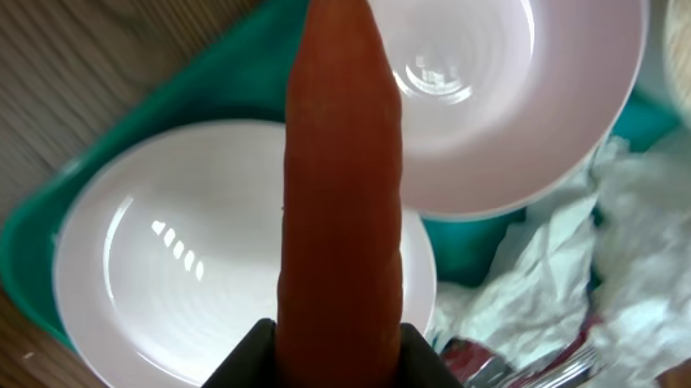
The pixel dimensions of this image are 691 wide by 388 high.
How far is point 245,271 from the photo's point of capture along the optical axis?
22.1 cm

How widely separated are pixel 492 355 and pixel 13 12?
0.851 ft

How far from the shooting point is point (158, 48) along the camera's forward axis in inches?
7.02

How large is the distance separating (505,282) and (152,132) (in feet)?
0.574

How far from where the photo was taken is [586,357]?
0.608ft

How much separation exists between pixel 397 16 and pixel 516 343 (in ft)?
0.506

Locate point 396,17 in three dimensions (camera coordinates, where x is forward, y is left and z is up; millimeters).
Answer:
(175, -21, 74)

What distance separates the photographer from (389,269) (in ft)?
0.256

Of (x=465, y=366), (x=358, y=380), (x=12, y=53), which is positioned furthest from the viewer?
(x=465, y=366)

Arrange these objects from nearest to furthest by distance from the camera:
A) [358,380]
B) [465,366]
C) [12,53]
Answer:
[358,380], [12,53], [465,366]

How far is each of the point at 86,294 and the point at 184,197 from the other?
71mm

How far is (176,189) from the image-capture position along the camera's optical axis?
0.645ft

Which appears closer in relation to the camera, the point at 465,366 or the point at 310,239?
the point at 310,239

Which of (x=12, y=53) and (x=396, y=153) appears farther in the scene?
(x=12, y=53)

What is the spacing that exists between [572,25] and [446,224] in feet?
0.353

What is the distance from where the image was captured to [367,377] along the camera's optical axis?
75mm

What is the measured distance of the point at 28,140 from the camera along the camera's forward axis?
0.187 metres

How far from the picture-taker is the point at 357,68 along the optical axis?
73mm

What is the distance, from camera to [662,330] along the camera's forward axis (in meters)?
0.175

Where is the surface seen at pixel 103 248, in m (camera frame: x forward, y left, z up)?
(0.200, 0.119, -0.027)

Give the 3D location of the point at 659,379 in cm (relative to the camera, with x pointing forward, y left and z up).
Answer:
(29.8, -22.2, -13.1)

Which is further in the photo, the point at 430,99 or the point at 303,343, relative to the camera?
the point at 430,99

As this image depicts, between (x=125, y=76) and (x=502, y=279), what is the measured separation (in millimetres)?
194
